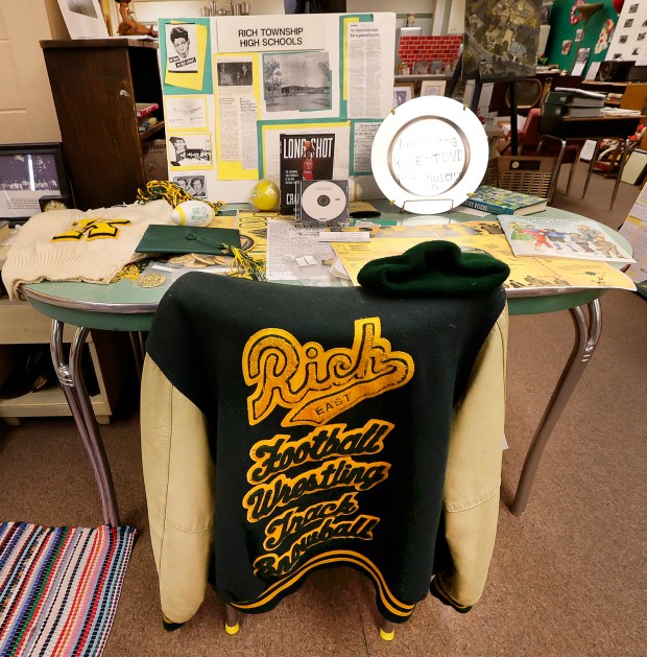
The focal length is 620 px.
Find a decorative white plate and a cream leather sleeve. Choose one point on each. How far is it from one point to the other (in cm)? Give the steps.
Decorative white plate: at (429, 155), depth ≈ 167.1 cm
Cream leather sleeve: at (476, 473), depth ≈ 117.2 cm
Gap across the image ≈ 74.4 cm
Depth gap = 167.1 - 117.2 = 49.9 cm
Straight-line distance = sqrt(gap across the image^2 + depth gap^2) = sqrt(74.4^2 + 49.9^2) = 89.6 cm
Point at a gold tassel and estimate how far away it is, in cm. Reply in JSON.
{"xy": [170, 194], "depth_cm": 164.5}
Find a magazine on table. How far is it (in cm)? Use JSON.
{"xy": [561, 239], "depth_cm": 148.6}
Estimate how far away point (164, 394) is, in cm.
106.2
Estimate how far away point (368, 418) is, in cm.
108.9
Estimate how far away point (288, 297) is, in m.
0.96
